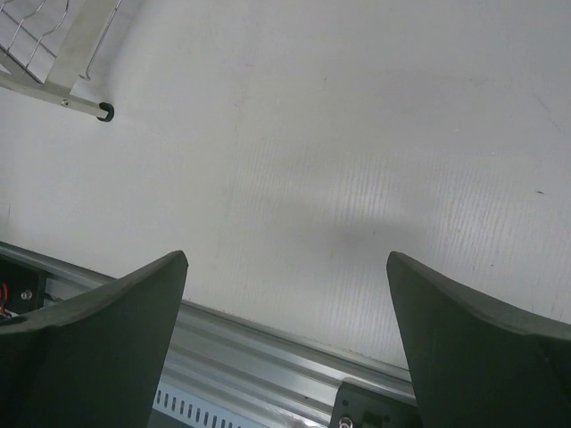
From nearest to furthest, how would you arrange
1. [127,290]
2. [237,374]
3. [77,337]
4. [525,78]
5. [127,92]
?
[77,337] < [127,290] < [525,78] < [237,374] < [127,92]

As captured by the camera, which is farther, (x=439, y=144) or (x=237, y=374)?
(x=237, y=374)

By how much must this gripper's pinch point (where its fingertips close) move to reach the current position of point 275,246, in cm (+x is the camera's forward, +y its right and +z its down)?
(21.4, -1.0, 1.1)

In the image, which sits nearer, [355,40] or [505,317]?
[505,317]

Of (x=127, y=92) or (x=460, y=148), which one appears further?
(x=127, y=92)

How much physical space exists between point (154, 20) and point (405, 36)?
0.931 ft

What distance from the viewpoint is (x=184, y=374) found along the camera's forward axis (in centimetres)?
40.5

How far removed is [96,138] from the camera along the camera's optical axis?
1.433ft

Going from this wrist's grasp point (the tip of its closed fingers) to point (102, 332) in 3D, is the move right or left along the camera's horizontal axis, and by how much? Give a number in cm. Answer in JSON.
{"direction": "left", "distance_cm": 4.4}

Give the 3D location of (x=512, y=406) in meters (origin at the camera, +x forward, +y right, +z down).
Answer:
(0.068, 0.045, 0.037)

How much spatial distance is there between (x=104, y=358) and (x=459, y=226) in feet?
0.975

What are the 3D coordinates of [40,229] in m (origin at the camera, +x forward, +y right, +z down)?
(0.476, -0.340, 0.015)

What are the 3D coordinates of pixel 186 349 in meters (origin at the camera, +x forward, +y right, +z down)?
(0.403, -0.116, 0.152)

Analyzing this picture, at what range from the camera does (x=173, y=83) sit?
1.302 feet

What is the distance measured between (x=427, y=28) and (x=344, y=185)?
0.520 feet

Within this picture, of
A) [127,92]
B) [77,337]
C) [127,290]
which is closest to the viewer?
[77,337]

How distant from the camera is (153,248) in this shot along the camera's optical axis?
0.414 metres

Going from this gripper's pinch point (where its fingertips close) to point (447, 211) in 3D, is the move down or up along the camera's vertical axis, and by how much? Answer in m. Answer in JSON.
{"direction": "up", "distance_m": 0.024}

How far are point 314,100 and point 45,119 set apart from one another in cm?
37.5

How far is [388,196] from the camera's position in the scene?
32.4 cm

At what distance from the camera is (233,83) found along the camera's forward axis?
37.2cm

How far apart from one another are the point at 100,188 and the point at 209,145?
0.165 meters

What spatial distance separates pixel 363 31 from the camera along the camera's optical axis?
32.7 cm

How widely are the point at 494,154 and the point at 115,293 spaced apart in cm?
31.0

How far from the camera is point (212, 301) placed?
39.1 centimetres

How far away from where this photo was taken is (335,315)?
1.133 ft

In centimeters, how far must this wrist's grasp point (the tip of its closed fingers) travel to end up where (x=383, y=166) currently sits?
20.9
